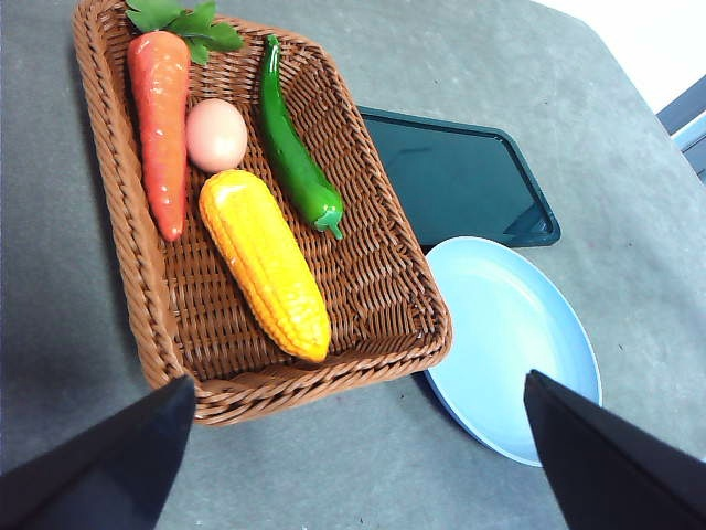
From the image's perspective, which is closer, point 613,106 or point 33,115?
point 33,115

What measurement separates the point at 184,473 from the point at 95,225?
0.163 metres

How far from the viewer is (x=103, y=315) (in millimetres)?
296

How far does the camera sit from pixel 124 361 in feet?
0.947

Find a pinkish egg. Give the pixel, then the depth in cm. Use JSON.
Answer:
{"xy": [217, 133], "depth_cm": 34.5}

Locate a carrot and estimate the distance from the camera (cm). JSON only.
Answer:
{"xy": [160, 123], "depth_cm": 32.3}

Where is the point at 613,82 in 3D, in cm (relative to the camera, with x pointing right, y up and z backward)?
(49.0, 35.6, -97.8)

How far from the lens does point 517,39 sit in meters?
0.842

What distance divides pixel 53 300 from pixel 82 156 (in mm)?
109

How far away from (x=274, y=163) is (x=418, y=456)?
244 millimetres

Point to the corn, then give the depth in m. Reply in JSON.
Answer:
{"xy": [266, 264], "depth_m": 0.303}

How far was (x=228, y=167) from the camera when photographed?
0.357 metres

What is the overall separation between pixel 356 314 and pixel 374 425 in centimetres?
8.0

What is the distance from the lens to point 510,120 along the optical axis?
2.229 feet

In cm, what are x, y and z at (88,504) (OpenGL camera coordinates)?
(-4.5, -3.9, -8.3)

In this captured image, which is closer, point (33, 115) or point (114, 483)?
point (114, 483)

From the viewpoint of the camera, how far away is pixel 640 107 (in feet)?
3.217

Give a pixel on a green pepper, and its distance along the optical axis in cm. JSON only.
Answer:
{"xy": [295, 160], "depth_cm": 38.4}

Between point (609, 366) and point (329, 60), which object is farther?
point (609, 366)

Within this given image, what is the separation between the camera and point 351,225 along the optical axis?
15.19 inches

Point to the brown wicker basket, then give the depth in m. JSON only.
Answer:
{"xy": [381, 332], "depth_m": 0.358}

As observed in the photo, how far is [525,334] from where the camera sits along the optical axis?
47.6cm
